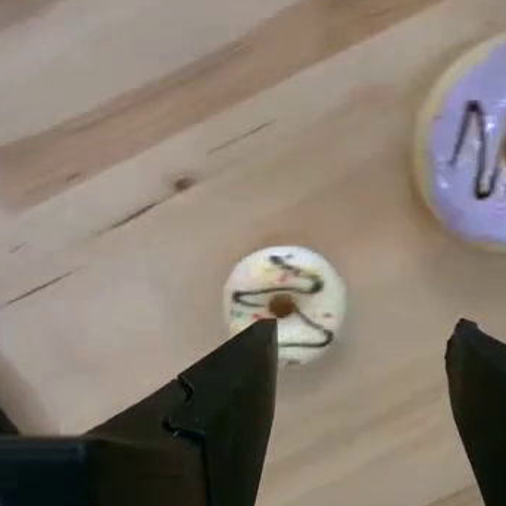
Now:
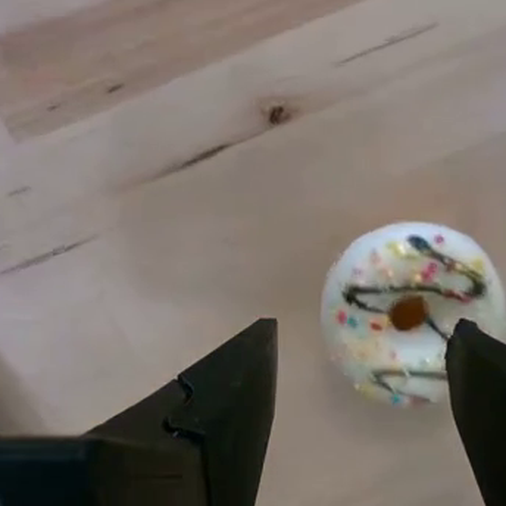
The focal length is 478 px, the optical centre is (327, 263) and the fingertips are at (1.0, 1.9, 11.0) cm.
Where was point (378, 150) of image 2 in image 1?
[250, 201]
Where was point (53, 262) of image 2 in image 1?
[42, 293]
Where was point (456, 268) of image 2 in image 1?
[301, 274]
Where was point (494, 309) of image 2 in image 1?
[333, 298]
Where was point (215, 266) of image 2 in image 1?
[151, 287]
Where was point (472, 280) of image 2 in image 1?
[313, 280]
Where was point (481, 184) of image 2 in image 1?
[321, 216]
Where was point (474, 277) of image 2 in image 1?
[314, 278]
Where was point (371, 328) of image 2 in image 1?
[252, 316]
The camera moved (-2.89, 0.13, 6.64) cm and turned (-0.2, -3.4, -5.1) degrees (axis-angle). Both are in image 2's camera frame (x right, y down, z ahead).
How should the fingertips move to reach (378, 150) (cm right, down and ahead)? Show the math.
Same point in image 1: (250, 201)
Lens distortion: small
With the camera's turn undone = (250, 201) rotated by (0.2, 3.4, 5.1) degrees = (285, 194)
Shift in x = 285 - 378 = -93 px
Pixels from centre = 285 - 327 = -42 px
Depth = (focal length × move right - pixels from centre × move ahead) / shift = (478 × (-2.89) - (-42) × 6.64) / (-93) = (-1381.42 - (-278.88)) / (-93) = -1102.54 / (-93) = 11.9 cm
Right of the camera = (x - centre x) × depth / focal length = (378 - 327) × 11.9 / 478 = 1.3 cm
Down from the camera = (y - centre y) × depth / focal length = (150 - 263) × 11.9 / 478 = -2.8 cm
Offset = (right, down, depth) - fingertips = (1.3, -2.8, 11.9) - (1.0, 1.9, 11.0) = (0.3, -4.7, 0.9) cm
Between the fingers? no
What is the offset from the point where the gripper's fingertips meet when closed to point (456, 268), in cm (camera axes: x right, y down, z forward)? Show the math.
Same point in image 1: (301, 274)
Lens distortion: small
With the camera's turn undone = (301, 274) rotated by (0.2, 3.4, 5.1) degrees = (329, 271)
Shift in x = 329 - 456 = -127 px
Pixels from centre = 329 - 327 = 2 px
Depth = (focal length × move right - pixels from centre × move ahead) / shift = (478 × (-2.89) - 2 × 6.64) / (-127) = (-1381.42 - 13.28) / (-127) = -1394.7 / (-127) = 11.0 cm
Right of the camera = (x - centre x) × depth / focal length = (456 - 327) × 11.0 / 478 = 3.0 cm
Down from the camera = (y - centre y) × depth / focal length = (268 - 263) × 11.0 / 478 = 0.1 cm
Offset = (right, down, depth) - fingertips = (3.0, 0.1, 11.0) - (1.0, 1.9, 11.0) = (2.0, -1.8, 0.0) cm
Between the fingers? maybe
